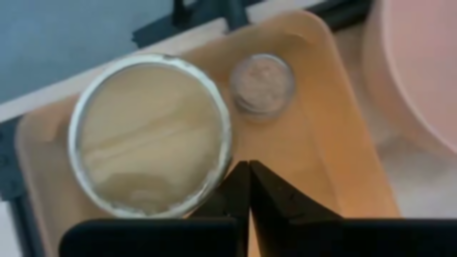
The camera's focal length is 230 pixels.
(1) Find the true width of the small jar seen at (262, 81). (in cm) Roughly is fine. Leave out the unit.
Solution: 4
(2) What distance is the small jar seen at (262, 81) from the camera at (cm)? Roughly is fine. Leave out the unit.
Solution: 13
